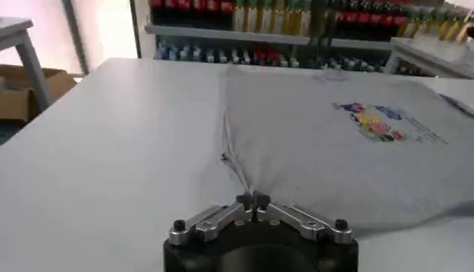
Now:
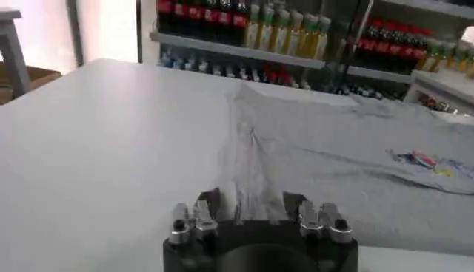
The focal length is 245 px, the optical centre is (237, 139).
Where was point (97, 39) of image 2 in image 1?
[96, 35]
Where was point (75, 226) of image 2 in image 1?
[120, 164]
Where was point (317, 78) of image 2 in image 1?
[304, 54]
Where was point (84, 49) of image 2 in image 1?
[84, 45]
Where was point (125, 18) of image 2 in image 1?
[120, 12]
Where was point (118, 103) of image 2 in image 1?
[131, 92]
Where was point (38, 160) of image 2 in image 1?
[88, 132]
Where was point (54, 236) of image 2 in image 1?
[110, 169]
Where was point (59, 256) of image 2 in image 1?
[115, 177]
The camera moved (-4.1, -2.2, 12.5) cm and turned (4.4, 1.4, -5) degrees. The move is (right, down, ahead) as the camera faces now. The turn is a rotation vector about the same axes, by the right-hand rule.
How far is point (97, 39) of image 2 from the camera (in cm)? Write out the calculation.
Same point in image 1: (96, 35)
Lens distortion: small
Corrected for the turn = (96, 35) rotated by (-4.4, -1.4, 5) degrees = (101, 43)
Disparity in x = 101 - 97 = 4 px, too small to triangulate
Depth: about 174.9 cm
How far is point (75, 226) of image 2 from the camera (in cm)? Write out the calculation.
Same point in image 1: (120, 164)
Lens distortion: small
Corrected for the turn = (120, 164) rotated by (-4.4, -1.4, 5) degrees = (109, 173)
Disparity in y = 173 - 226 = -53 px
Pixels from centre = 173 - 139 = 34 px
Depth = (focal length * move down - pixels from centre * move ahead) / disparity = (245 * (-2.2) - 34 * 12.5) / (-53) = (-539 - 425) / (-53) = -964 / (-53) = 18.2 cm
